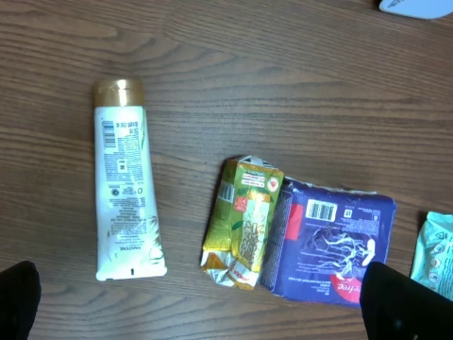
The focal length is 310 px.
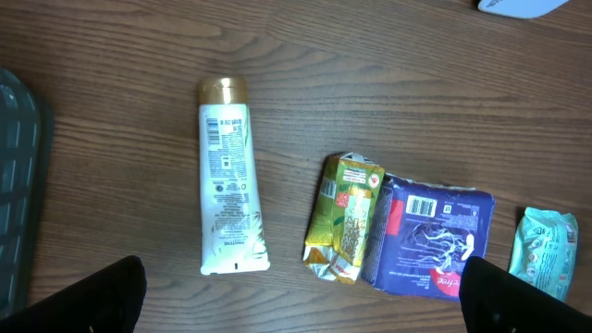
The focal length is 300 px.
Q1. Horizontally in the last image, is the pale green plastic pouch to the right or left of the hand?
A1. Right.

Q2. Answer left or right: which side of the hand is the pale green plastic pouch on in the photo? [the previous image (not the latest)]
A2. Right.

